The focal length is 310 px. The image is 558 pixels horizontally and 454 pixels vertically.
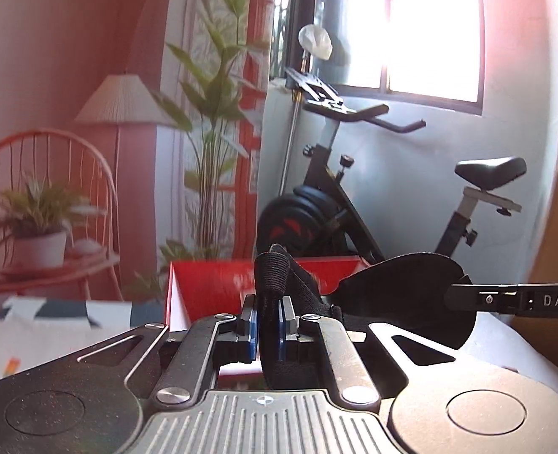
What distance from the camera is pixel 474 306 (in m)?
0.187

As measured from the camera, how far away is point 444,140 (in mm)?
1096

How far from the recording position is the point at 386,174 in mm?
1317

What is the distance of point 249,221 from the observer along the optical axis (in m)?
1.103

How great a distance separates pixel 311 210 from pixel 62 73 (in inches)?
39.56

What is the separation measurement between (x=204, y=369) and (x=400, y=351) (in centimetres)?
5.2

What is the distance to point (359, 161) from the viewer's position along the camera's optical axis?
1.410 meters

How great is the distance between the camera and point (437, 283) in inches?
8.52

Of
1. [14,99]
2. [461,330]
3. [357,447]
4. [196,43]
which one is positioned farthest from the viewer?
[196,43]

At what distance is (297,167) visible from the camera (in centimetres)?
157.6

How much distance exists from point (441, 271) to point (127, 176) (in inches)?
29.75

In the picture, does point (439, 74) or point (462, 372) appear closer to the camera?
point (462, 372)

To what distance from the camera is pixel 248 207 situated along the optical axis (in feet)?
3.550

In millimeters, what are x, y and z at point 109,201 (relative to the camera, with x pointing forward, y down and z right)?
(725, -66, -435)

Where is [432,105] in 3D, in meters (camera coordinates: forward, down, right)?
(1.126, -0.497, 0.638)

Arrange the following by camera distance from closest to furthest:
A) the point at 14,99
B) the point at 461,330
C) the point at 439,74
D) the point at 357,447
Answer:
the point at 357,447 < the point at 461,330 < the point at 14,99 < the point at 439,74

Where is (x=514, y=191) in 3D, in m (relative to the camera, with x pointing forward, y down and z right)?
(0.884, -0.126, 0.838)

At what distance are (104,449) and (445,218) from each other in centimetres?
129.7

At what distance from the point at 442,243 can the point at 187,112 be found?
87.8 centimetres

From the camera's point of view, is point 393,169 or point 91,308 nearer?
point 91,308

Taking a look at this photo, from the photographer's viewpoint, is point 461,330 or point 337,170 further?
point 337,170

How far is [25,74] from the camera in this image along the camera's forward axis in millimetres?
460

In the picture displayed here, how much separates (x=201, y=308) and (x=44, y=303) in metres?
0.335
